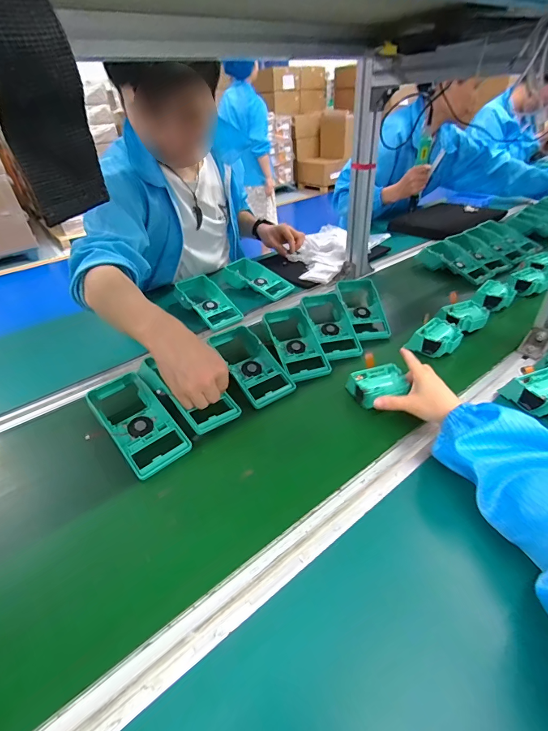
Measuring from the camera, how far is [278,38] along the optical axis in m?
0.500

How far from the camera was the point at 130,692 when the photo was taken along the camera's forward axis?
0.288m

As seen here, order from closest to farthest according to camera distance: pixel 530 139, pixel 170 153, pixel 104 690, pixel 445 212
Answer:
pixel 104 690 < pixel 170 153 < pixel 445 212 < pixel 530 139

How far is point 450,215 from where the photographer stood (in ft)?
4.331

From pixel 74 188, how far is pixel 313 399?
456 mm

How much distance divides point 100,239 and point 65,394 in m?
0.272

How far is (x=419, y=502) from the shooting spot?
0.435 m

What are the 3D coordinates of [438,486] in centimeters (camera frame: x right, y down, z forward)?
(19.9, 14.6, 42.7)

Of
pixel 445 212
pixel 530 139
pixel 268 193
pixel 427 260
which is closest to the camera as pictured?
pixel 427 260

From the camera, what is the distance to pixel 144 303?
0.516 m

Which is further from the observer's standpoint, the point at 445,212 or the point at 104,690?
the point at 445,212

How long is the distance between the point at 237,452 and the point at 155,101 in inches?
23.54

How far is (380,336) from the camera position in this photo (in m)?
0.685

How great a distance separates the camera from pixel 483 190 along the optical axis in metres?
1.389

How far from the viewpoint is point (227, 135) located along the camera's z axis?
2.785 feet

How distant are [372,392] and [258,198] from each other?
100.20 inches

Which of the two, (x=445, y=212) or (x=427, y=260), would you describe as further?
(x=445, y=212)

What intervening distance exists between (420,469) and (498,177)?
1.449m

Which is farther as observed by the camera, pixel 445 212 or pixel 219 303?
pixel 445 212

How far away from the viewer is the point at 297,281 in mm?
885

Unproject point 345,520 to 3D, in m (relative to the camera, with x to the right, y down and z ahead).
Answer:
(0.080, 0.173, 0.393)

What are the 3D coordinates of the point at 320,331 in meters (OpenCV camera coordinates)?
(0.090, -0.066, 0.684)

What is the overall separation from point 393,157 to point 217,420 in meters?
1.143
